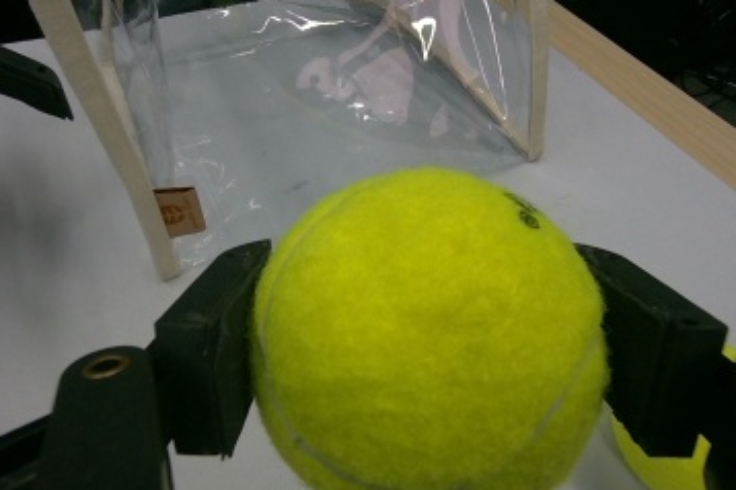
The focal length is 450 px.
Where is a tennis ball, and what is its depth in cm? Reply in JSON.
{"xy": [430, 361], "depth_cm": 6.4}
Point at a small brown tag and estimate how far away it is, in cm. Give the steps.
Pixel: (175, 198)
Edge pixels: (163, 215), (200, 204)
Size in the image = sqrt((200 - 163)^2 + (215 - 204)^2) = 39 px
True size: about 1.8 cm
Distance = focal length * true size / size in the image = 450 * 1.8 / 39 = 20.8 cm
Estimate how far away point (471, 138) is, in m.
0.317
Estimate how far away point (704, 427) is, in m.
0.069
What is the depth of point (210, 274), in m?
0.083
